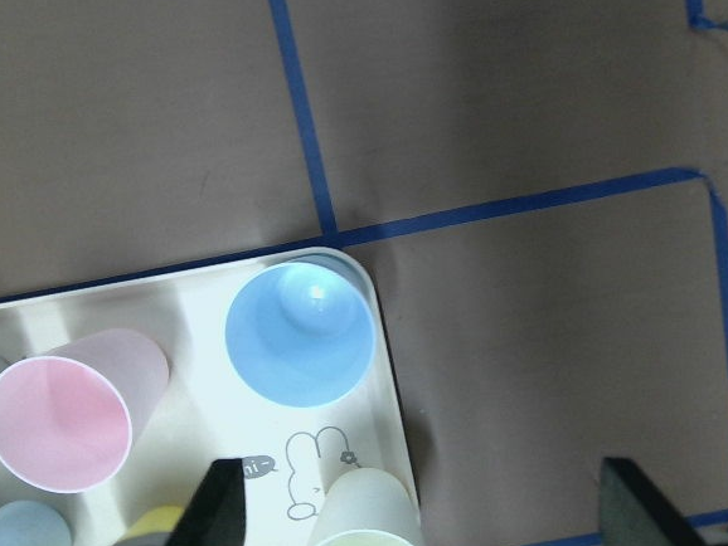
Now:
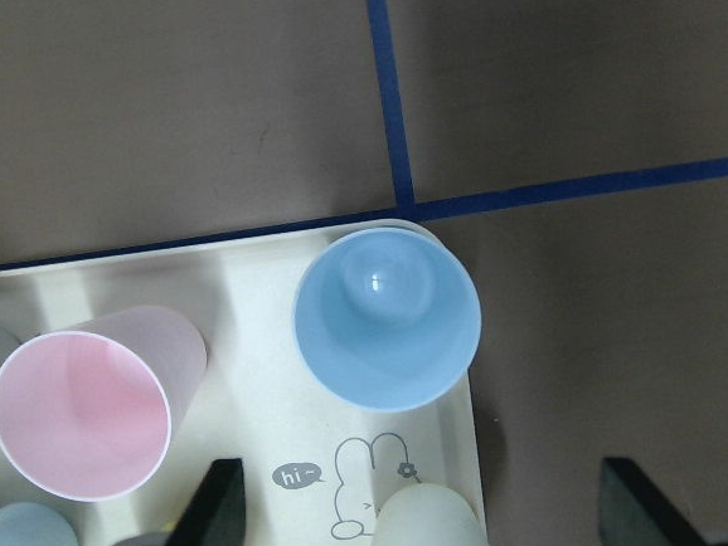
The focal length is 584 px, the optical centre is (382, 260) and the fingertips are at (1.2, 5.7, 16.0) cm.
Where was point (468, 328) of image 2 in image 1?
[370, 341]
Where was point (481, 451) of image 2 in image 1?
[410, 439]
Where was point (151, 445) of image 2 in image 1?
[119, 446]
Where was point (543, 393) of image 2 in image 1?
[460, 387]
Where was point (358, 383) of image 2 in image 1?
[288, 387]
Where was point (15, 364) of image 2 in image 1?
[3, 383]
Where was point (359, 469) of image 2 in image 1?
[307, 459]
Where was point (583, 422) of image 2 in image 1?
[497, 410]
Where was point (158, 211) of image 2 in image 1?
[119, 249]
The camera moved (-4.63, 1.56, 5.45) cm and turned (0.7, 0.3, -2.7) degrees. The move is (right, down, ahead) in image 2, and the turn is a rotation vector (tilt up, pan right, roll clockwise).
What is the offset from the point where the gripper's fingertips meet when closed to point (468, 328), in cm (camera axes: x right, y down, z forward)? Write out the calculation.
Same point in image 1: (370, 341)
Lens distortion: small
Corrected for the turn = (370, 341) rotated by (-0.7, -0.3, 2.7) degrees = (363, 348)
Parallax in x = 363 - 468 = -105 px
Pixels from centre = 363 - 382 = -19 px
Depth = (focal length × move right - pixels from centre × move ahead) / parallax = (584 × (-4.63) - (-19) × 5.45) / (-105) = (-2703.92 - (-103.55)) / (-105) = -2600.37 / (-105) = 24.8 cm
Right of the camera = (x - centre x) × depth / focal length = (468 - 382) × 24.8 / 584 = 3.7 cm
Down from the camera = (y - centre y) × depth / focal length = (328 - 260) × 24.8 / 584 = 2.9 cm
From the fingertips = (right, down, depth) - fingertips = (3.7, 2.9, 24.8) - (1.2, 5.7, 16.0) = (2.5, -2.8, 8.8) cm
Would the fingertips close on that exact spot? no
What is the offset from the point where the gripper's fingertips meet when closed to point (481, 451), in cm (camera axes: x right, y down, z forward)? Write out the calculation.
Same point in image 1: (410, 439)
Lens distortion: small
Corrected for the turn = (410, 439) rotated by (-0.7, -0.3, 2.7) degrees = (398, 448)
Parallax in x = 398 - 481 = -83 px
Pixels from centre = 398 - 382 = 16 px
Depth = (focal length × move right - pixels from centre × move ahead) / parallax = (584 × (-4.63) - 16 × 5.45) / (-83) = (-2703.92 - 87.2) / (-83) = -2791.12 / (-83) = 33.6 cm
Right of the camera = (x - centre x) × depth / focal length = (481 - 382) × 33.6 / 584 = 5.7 cm
Down from the camera = (y - centre y) × depth / focal length = (451 - 260) × 33.6 / 584 = 11.0 cm
From the fingertips = (right, down, depth) - fingertips = (5.7, 11.0, 33.6) - (1.2, 5.7, 16.0) = (4.5, 5.3, 17.6) cm
Would the fingertips close on that exact spot? no
